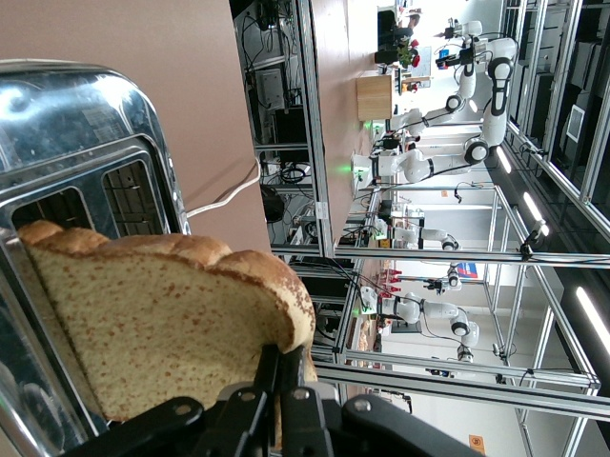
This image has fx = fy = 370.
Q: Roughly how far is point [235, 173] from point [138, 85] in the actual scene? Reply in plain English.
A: About 28.0 cm apart.
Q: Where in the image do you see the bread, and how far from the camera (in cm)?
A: [163, 319], 16.1 cm
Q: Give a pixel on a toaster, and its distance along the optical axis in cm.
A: [91, 144], 18.9 cm
